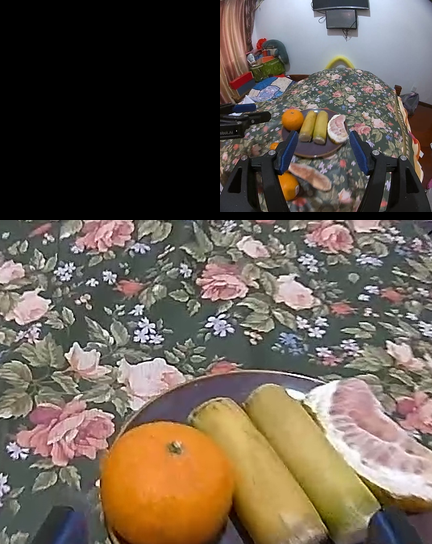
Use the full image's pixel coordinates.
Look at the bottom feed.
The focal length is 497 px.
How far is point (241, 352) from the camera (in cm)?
38.9
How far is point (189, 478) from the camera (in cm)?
22.5
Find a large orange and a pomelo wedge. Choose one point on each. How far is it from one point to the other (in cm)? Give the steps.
Large orange: pixel (166, 486), depth ≈ 22.0 cm
Pomelo wedge: pixel (378, 443), depth ≈ 28.7 cm
Difference in the image plane ≈ 11.8 cm
Depth difference = 28.7 - 22.0 = 6.7 cm
Distance = √(difference in the image plane² + depth difference²) = √(11.8² + 6.7²) = 13.6 cm
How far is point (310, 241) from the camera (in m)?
0.52
